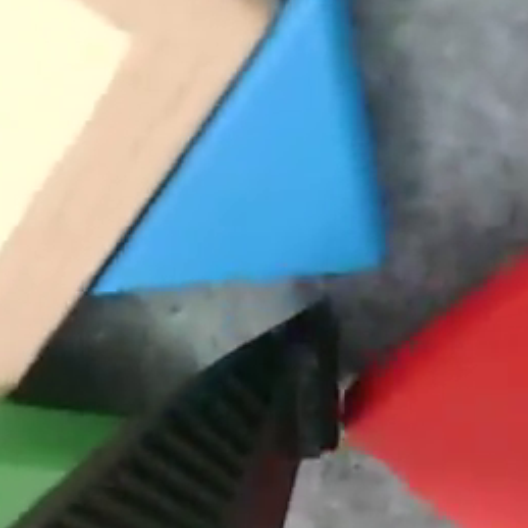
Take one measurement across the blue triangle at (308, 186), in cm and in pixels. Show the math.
Real size ≈ 2.4 cm
Endpoints: (209, 120), (384, 237)
Size in pixels = sqrt((384 - 209)^2 + (237 - 120)^2) = 211 px
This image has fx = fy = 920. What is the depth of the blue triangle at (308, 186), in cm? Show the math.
Distance from the camera = focal length * real size / size in pixels = 920 * 2.4 / 211 = 10.5 cm
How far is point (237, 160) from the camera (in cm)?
10.2
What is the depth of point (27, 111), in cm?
10.1
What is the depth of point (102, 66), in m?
0.096
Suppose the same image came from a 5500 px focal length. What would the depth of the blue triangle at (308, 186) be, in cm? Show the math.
Distance from the camera = focal length * real size / size in pixels = 5500 * 2.4 / 211 = 62.6 cm
